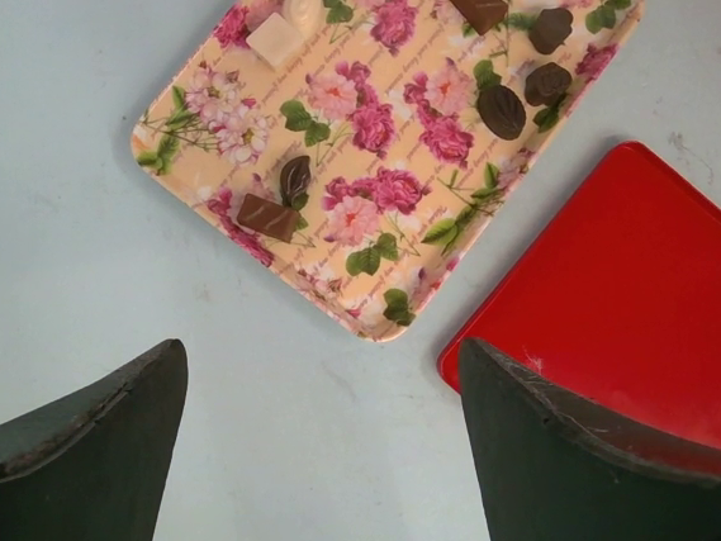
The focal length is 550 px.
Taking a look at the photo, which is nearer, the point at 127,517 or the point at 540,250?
the point at 127,517

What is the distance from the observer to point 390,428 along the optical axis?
0.344 metres

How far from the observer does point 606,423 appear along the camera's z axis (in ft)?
0.290

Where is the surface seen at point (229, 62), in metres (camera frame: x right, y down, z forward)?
(-0.086, -0.137, 0.357)

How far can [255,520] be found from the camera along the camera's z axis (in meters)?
0.333

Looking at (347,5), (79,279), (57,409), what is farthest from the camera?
(347,5)

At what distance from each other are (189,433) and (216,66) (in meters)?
0.239

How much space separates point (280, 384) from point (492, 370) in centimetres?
24.0

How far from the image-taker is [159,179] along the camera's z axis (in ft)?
1.112

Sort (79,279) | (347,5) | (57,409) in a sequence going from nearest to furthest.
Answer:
(57,409) → (79,279) → (347,5)

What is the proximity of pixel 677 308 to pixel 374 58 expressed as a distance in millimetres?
256

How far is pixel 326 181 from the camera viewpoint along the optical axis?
1.160 feet

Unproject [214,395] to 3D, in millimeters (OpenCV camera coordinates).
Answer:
(-92, 80, 339)

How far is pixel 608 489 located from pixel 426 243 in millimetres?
287

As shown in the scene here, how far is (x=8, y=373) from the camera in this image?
0.332 m

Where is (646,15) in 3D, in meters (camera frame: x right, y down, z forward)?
(0.195, -0.174, 0.384)

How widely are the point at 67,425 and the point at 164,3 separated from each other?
0.356 metres

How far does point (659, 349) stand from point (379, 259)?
7.45 inches

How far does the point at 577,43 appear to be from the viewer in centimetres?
37.6

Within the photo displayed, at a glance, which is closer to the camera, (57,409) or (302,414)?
(57,409)

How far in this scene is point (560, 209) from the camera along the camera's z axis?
360 millimetres

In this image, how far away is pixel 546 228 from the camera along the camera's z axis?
35.9cm
